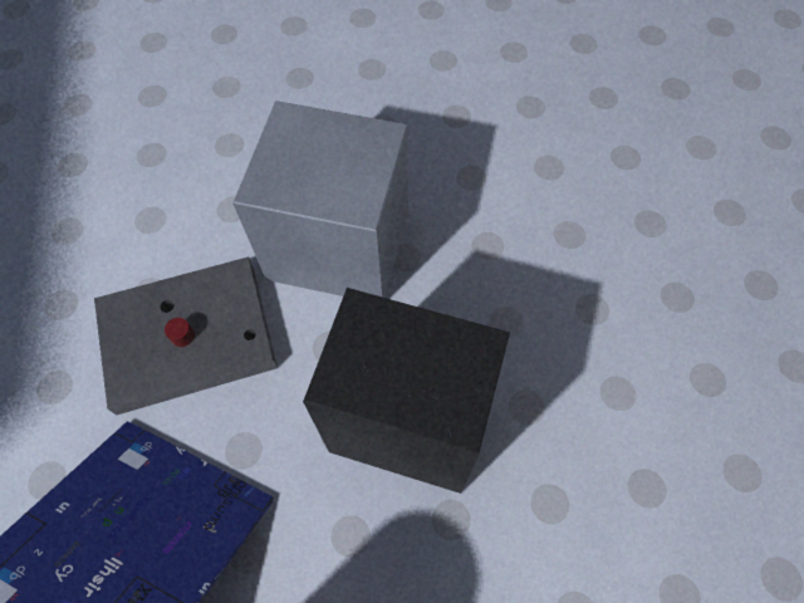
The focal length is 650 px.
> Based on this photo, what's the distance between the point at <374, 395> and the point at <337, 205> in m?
about 0.10 m
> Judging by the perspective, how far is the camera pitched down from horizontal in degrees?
about 65 degrees
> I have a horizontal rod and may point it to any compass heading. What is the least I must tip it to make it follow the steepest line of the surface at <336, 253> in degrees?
about 90 degrees
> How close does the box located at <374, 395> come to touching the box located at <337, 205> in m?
about 0.04 m
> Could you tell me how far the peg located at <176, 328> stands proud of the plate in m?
about 0.01 m
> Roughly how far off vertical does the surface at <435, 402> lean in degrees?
about 90 degrees
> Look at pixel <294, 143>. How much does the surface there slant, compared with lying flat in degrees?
about 0 degrees
